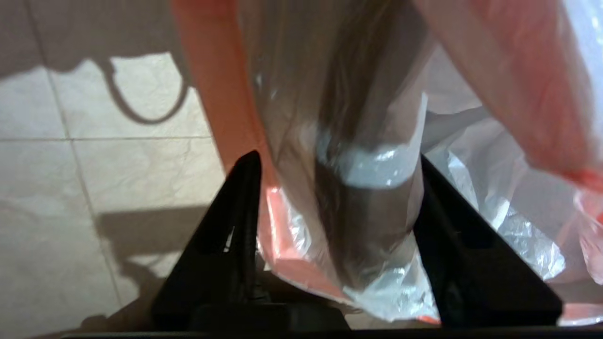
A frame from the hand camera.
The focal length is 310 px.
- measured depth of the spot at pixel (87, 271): 43.0 cm.
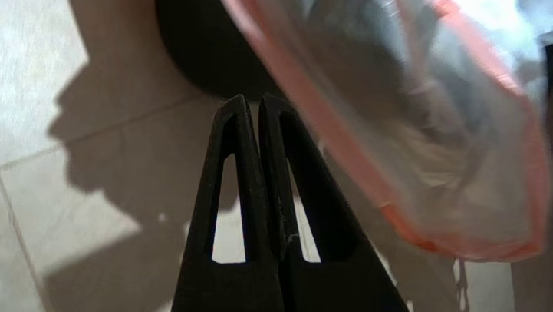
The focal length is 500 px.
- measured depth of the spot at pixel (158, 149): 48.2 cm.
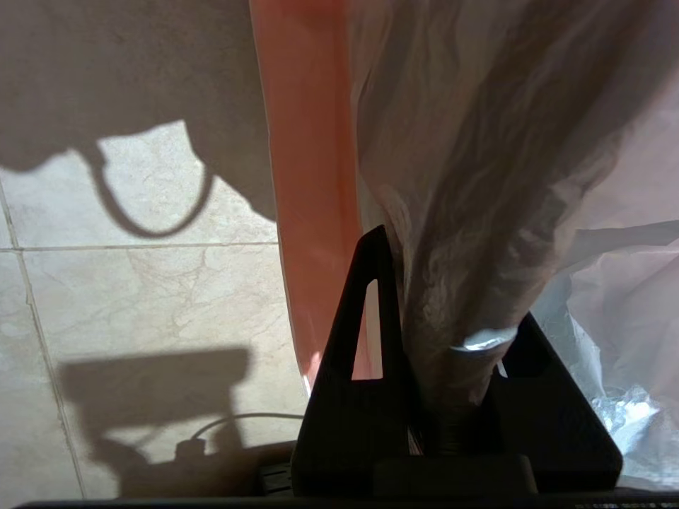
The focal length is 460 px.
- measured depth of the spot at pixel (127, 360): 39.5 cm.
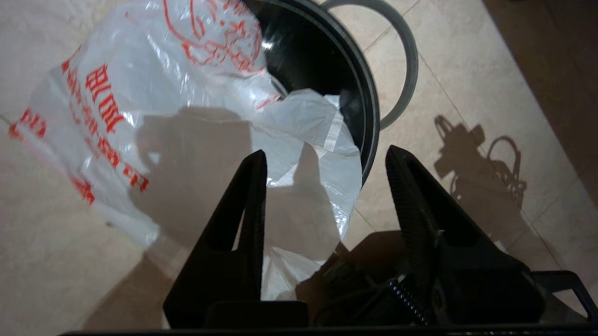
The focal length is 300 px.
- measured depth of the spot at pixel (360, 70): 31.1 cm.
